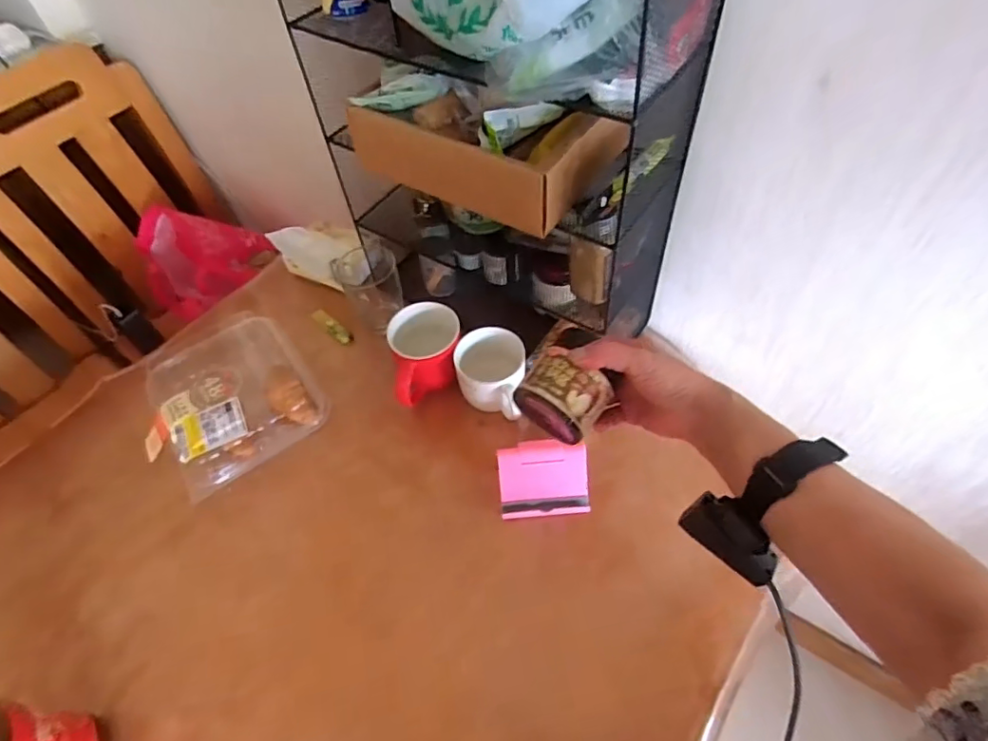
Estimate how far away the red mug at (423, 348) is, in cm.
71.2
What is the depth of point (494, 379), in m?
0.66
